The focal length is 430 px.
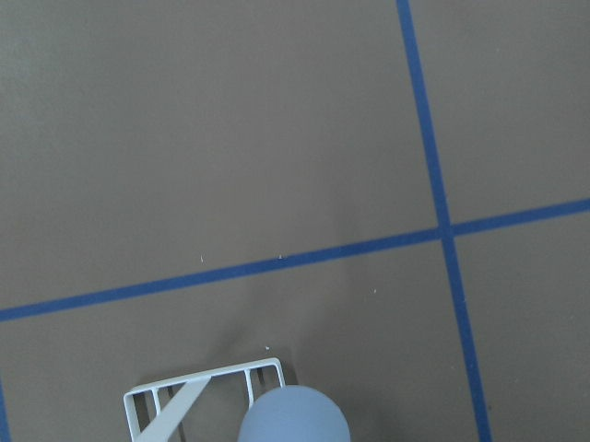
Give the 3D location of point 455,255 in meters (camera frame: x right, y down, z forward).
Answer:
(0.132, 0.027, 0.351)

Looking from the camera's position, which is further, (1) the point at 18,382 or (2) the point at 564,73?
(1) the point at 18,382

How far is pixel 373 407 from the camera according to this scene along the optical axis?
0.353 metres

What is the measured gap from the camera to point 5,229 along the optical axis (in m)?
0.375

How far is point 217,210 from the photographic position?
36.4 centimetres

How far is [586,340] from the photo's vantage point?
343mm

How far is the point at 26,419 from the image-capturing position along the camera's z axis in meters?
0.371

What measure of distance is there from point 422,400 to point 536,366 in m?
0.096

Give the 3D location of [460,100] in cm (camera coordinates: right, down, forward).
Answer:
(13.6, -10.1, 35.2)

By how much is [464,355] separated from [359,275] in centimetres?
10.7

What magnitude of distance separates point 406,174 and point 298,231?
0.101 metres

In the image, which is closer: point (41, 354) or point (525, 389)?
point (525, 389)

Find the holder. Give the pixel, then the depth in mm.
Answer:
(184, 386), 338 mm

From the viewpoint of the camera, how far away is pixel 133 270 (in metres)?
0.367

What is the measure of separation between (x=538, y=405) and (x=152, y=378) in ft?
1.049

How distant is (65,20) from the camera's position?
1.227 feet

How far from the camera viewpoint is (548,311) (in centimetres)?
34.5
